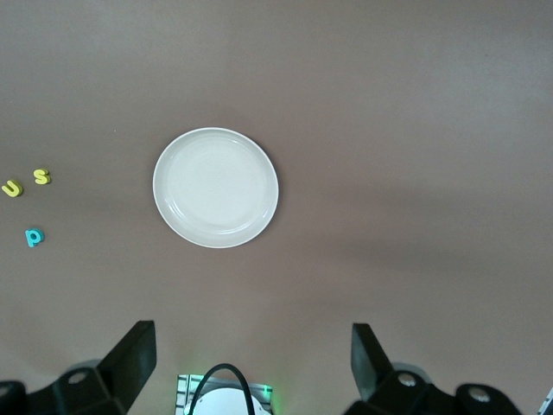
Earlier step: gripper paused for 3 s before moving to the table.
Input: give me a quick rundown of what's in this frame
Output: A round white plate and a few small colored letters sit on a plain grayish-brown surface, with black gripper parts along the bottom edge.
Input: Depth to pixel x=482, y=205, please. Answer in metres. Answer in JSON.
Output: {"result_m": 0.563}
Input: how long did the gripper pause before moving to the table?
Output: 3 s
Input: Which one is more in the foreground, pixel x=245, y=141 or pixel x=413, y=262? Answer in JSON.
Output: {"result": "pixel x=245, y=141"}
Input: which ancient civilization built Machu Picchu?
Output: The Inca
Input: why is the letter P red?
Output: The P is blue, not red.
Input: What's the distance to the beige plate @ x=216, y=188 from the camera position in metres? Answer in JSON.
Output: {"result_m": 0.552}
